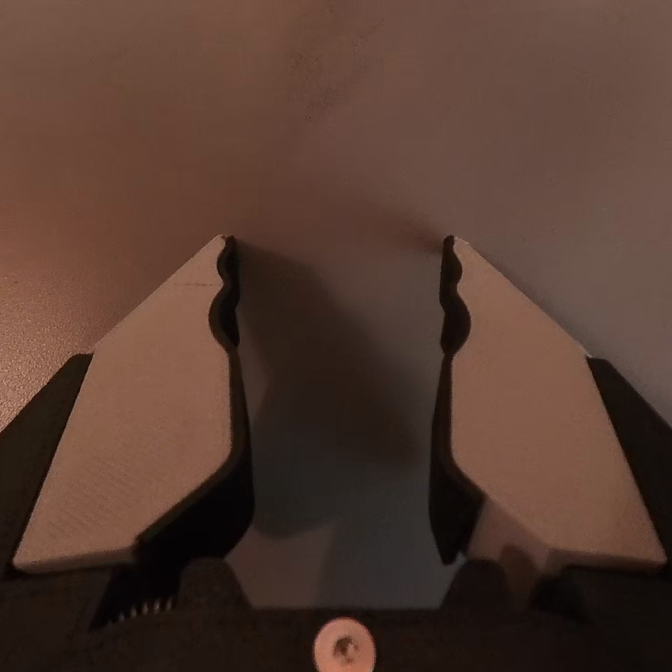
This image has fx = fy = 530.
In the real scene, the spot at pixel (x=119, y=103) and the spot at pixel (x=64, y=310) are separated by 6.7 cm, point to point.
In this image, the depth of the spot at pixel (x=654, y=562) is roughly 6.4 cm.
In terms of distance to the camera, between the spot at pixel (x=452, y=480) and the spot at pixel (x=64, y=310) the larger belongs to the spot at pixel (x=64, y=310).
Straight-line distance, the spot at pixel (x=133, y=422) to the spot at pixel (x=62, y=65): 14.0 cm.
